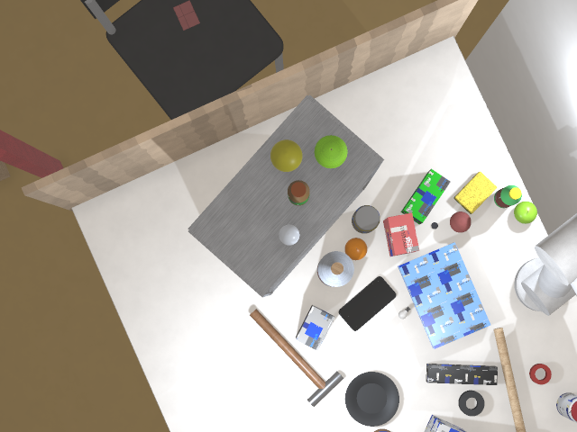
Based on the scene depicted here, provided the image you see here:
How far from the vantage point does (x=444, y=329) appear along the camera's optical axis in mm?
2680

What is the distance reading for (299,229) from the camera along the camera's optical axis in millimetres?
2113

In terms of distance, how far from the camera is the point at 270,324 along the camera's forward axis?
8.847ft

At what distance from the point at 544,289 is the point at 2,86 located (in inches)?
85.68

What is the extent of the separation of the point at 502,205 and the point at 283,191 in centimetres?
80.5

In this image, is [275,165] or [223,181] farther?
[223,181]

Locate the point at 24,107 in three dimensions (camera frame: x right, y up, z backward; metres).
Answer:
(-0.965, 0.397, -3.709)

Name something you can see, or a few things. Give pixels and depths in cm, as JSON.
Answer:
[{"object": "ball", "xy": [288, 235], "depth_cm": 207.0}]

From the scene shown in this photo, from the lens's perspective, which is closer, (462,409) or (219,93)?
(462,409)

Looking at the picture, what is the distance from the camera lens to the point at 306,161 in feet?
6.966

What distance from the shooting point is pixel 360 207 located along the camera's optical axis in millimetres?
2631

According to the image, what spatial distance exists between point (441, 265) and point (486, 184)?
0.818 feet

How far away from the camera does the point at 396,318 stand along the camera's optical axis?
106.80 inches

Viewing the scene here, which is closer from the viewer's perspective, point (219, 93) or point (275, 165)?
point (275, 165)

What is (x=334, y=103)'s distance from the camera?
9.038 feet

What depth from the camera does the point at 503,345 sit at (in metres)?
2.679

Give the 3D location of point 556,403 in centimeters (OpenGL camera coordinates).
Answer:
(71.0, -49.8, -268.4)

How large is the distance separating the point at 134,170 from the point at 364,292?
687mm
